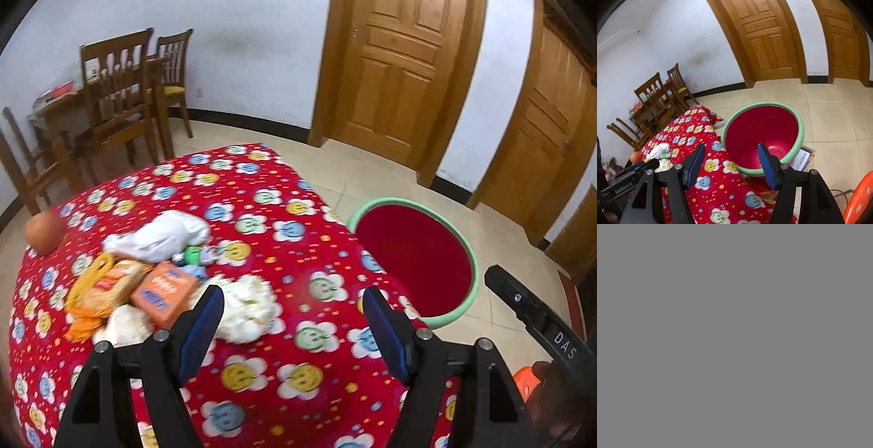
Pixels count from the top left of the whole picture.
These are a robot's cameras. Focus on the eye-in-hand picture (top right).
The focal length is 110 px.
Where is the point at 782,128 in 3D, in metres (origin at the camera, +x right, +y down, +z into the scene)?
(0.190, 0.040, 0.375)

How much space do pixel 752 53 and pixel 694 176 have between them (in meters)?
1.768

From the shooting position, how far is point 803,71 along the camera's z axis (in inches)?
43.39

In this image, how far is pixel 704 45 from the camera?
54.51 inches

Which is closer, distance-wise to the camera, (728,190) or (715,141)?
(728,190)

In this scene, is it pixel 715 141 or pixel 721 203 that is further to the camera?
pixel 715 141

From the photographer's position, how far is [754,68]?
1.621m

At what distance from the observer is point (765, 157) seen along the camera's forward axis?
90 mm

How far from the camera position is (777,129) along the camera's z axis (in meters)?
0.398

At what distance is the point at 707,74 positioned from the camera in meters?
1.822

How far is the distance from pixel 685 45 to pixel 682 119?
176.2 centimetres

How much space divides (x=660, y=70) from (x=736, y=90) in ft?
6.923

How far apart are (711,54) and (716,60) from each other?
13.2 cm

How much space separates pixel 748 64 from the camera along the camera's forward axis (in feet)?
5.089

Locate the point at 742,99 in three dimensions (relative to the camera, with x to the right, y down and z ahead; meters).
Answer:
(0.137, -0.278, 1.537)

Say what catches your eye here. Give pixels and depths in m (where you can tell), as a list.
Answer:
- orange stool [859,198]
- red basin [762,130]: 0.427 m
- printed carton [803,159]: 0.365 m

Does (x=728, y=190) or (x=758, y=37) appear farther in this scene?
(x=758, y=37)

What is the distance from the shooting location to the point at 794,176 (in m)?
0.060
